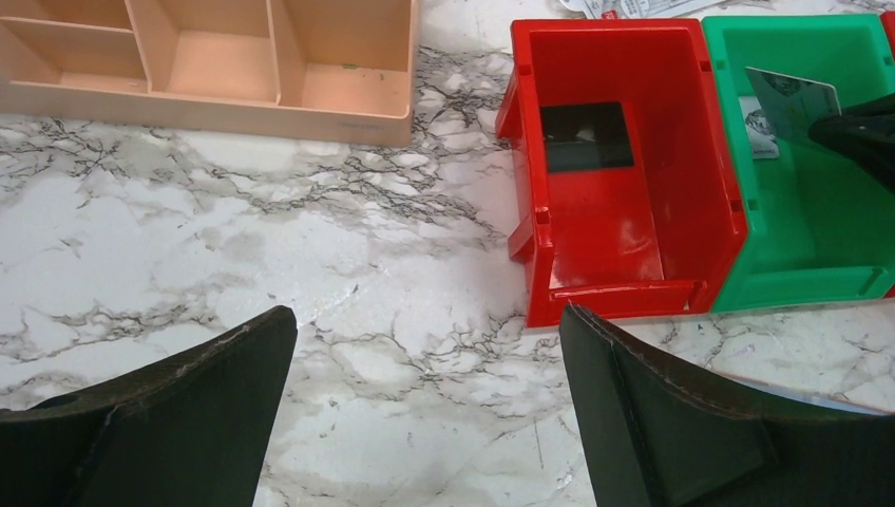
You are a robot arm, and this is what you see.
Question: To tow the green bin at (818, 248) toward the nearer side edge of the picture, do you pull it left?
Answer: no

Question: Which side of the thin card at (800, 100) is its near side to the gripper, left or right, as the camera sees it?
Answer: left

